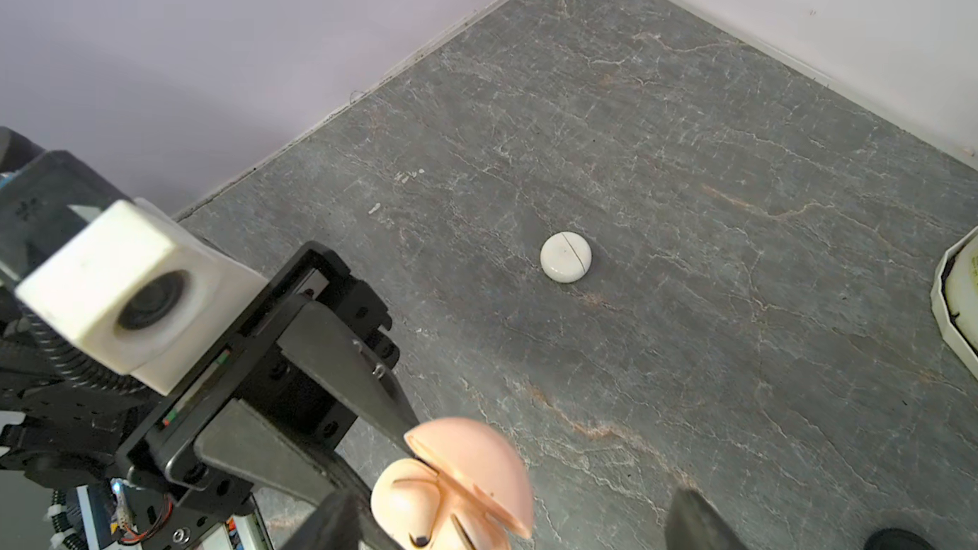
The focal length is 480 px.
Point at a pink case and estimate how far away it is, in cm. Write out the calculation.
Position in the image: (449, 521)
Edges: (394, 461), (510, 534)
Span in pixels = sqrt((510 - 394)^2 + (534 - 461)^2) = 137 px
Physical span: about 4.1 cm
Distance from the camera = focal length * physical span / span in pixels = 480 * 4.1 / 137 = 14.4 cm
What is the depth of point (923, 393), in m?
0.379
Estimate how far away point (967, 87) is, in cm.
46.2
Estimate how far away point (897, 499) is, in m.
0.349
